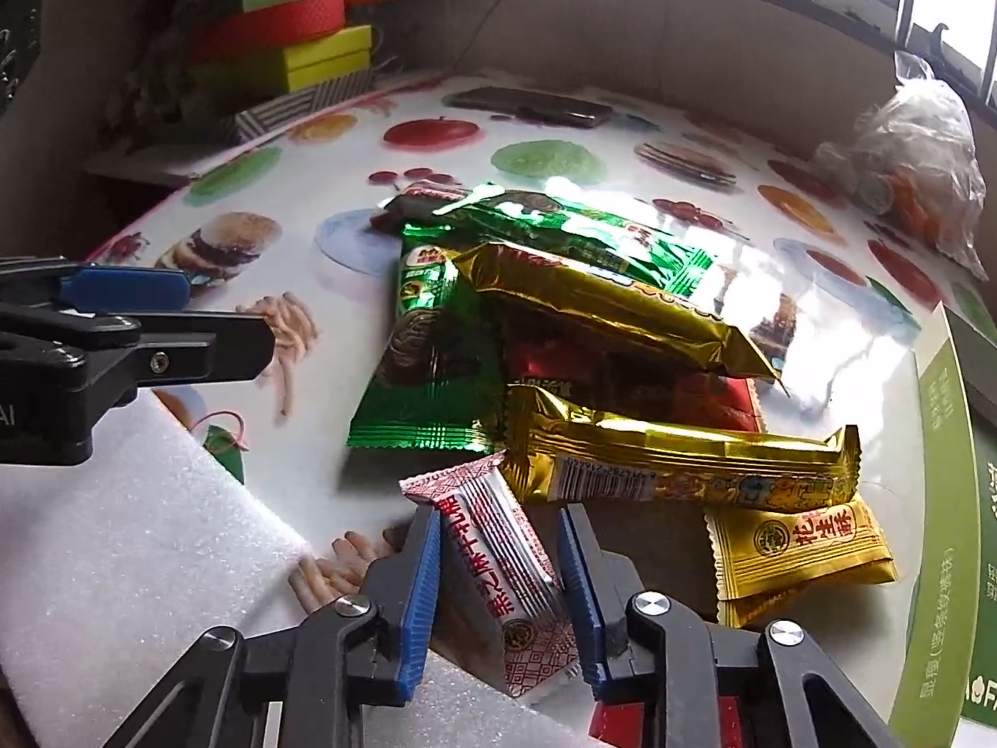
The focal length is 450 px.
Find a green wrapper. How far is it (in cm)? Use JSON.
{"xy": [433, 393], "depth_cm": 14.9}
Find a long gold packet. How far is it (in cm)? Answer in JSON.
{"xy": [564, 450], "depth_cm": 12.5}
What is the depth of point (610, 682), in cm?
6.2
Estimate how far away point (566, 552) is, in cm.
9.9
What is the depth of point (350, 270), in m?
0.212
